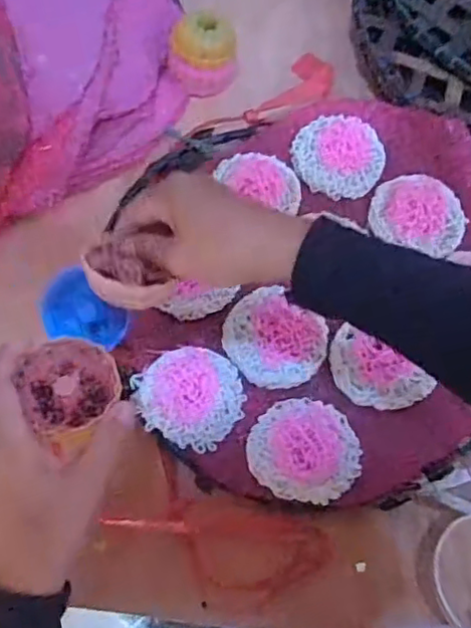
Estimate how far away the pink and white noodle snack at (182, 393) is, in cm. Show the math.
Opposite edges: (132, 396), (246, 396)
Actual span ≈ 8.3 cm
Span in the image = 246 - 132 = 114 px
Focal length ≈ 630 px
Depth = focal length × actual span / span in the image = 630 × 8.3 / 114 = 45.9 cm
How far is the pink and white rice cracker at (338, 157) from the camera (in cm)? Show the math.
Opposite edges: (290, 159), (386, 159)
Actual span ≈ 8.2 cm
Span in the image = 386 - 290 = 96 px
Depth = focal length × actual span / span in the image = 630 × 8.2 / 96 = 53.8 cm
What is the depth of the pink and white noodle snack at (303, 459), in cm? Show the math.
Opposite edges: (245, 452), (362, 452)
Actual span ≈ 8.2 cm
Span in the image = 362 - 245 = 117 px
Depth = focal length × actual span / span in the image = 630 × 8.2 / 117 = 44.2 cm
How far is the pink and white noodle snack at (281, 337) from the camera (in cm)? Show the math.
Opposite edges: (221, 339), (328, 339)
Actual span ≈ 8.1 cm
Span in the image = 328 - 221 = 107 px
Depth = focal length × actual span / span in the image = 630 × 8.1 / 107 = 47.7 cm
